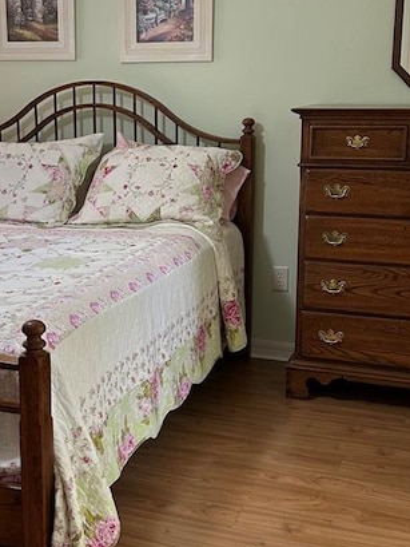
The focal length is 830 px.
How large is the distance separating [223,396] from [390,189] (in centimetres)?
111

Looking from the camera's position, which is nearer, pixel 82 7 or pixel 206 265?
pixel 206 265

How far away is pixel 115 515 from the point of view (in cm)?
217

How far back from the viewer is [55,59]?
161 inches

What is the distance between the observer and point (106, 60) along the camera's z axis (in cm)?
401

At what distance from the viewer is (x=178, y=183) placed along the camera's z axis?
3.55 m

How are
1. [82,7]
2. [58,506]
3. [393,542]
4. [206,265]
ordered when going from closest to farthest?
[58,506] < [393,542] < [206,265] < [82,7]

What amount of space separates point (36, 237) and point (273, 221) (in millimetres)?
1174

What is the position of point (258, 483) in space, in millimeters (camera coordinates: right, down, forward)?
(177, 706, 2814)

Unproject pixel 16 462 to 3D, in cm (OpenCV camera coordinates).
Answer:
(-47, 47, 203)

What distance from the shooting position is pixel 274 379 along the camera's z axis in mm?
3786

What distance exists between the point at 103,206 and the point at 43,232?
0.31m

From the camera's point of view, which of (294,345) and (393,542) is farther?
(294,345)

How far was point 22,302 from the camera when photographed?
230 cm

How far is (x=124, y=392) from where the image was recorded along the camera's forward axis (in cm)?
253

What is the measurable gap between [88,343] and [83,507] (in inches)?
17.3

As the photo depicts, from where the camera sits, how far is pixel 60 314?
2.21m

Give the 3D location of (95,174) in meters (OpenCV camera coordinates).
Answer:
(-0.51, -0.46, 3.78)

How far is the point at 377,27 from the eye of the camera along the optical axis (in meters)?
3.61

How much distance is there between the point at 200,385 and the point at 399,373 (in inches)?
33.8

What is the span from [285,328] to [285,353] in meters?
0.12

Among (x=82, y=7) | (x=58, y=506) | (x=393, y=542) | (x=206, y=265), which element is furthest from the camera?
(x=82, y=7)

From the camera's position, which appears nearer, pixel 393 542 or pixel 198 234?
pixel 393 542
